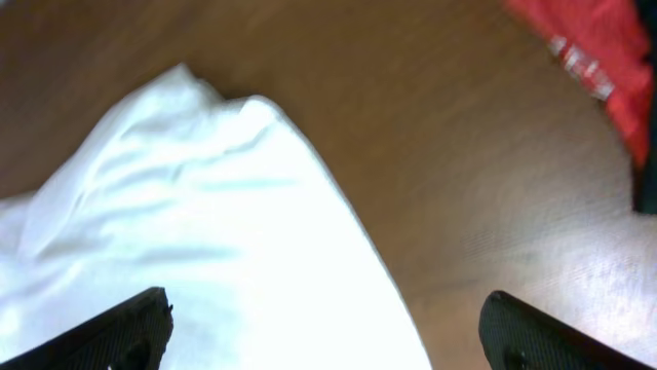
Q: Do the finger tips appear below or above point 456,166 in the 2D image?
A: below
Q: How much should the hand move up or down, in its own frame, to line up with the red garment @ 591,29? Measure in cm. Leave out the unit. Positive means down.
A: -7.3
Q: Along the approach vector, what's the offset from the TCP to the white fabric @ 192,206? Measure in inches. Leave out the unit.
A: 7.8
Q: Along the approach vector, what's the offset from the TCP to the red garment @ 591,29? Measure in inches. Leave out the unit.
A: 6.9
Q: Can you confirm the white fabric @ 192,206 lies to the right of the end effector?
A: no
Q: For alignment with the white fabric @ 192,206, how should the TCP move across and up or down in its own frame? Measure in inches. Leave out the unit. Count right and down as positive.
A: [-4.9, 2.9]
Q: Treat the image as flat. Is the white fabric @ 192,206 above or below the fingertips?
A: above
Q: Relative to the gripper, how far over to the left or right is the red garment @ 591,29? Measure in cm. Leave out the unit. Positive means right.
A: 17.8
